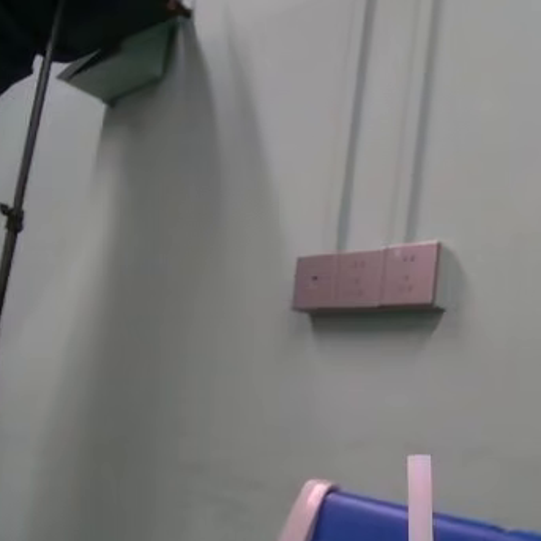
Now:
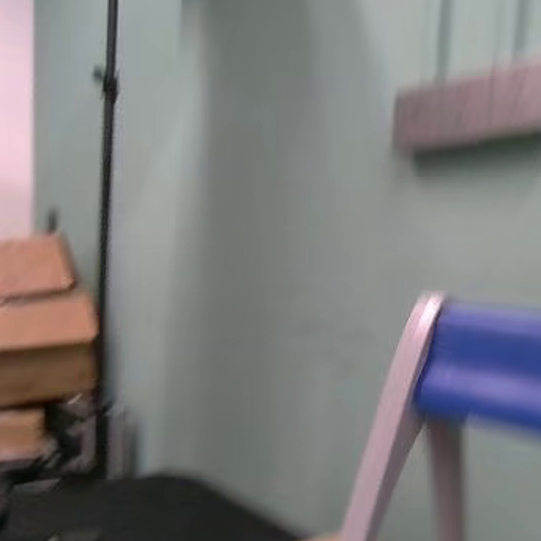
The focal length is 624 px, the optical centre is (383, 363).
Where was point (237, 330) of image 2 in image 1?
[118, 468]
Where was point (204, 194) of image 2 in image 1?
[99, 328]
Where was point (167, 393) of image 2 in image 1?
[31, 532]
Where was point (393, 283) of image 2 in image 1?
[284, 434]
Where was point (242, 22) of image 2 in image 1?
[156, 174]
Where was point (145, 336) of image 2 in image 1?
[14, 467]
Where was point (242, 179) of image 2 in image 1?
[140, 317]
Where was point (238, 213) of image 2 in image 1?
[133, 350]
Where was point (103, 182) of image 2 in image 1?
out of view
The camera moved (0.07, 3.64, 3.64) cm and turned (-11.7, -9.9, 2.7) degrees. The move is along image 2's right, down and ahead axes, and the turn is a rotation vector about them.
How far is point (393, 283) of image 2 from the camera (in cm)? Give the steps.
Same point in image 1: (284, 434)
Lens distortion: small
With the camera's turn undone = (284, 434) rotated by (11.7, 9.9, -2.7) degrees = (393, 308)
Shift in y = 308 − 283 = 25 px
Pixels from centre = 308 − 363 = -55 px
Depth = (focal length × move down − pixels from centre × move ahead) / shift = (624 × 3.64 − (-55) × 3.64) / 25 = (2271.36 − (-200.2)) / 25 = 2471.56 / 25 = 98.9 cm
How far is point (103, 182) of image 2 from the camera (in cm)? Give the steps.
Same point in image 1: out of view, so can't triangulate
Depth by eye ≈ 115.6 cm
